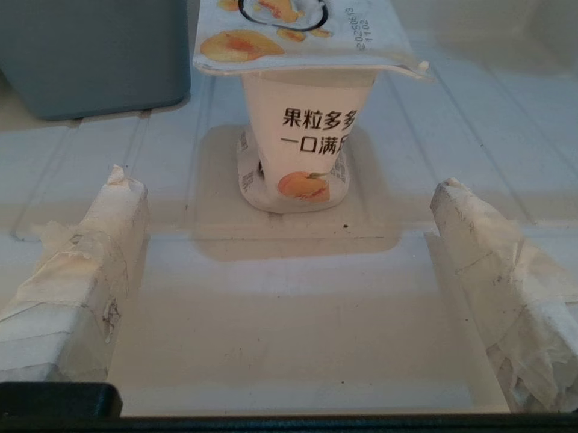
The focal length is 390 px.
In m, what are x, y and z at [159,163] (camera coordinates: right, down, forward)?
(-0.061, -0.025, 0.181)

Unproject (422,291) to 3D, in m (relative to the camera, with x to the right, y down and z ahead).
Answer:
(0.043, 0.024, 0.129)

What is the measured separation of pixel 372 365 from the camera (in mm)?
114

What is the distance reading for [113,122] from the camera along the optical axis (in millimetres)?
202

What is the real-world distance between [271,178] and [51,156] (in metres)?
0.116

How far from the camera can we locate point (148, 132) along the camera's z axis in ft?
0.645

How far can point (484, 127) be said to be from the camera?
0.665ft

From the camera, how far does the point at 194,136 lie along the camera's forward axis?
195 mm

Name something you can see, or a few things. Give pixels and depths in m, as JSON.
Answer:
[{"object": "cup", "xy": [301, 144], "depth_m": 0.136}, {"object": "grey bin", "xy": [83, 55], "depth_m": 0.177}]

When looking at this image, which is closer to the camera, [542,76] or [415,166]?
[415,166]

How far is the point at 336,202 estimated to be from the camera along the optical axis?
0.533 feet

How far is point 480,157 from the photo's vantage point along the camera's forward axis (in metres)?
0.188

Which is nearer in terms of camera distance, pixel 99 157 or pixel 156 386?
pixel 156 386

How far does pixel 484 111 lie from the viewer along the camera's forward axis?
212 mm

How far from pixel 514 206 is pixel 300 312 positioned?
108 millimetres

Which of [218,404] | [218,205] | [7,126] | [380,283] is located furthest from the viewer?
[7,126]

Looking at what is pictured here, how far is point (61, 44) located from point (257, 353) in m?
0.164

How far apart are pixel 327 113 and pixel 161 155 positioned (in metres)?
0.094
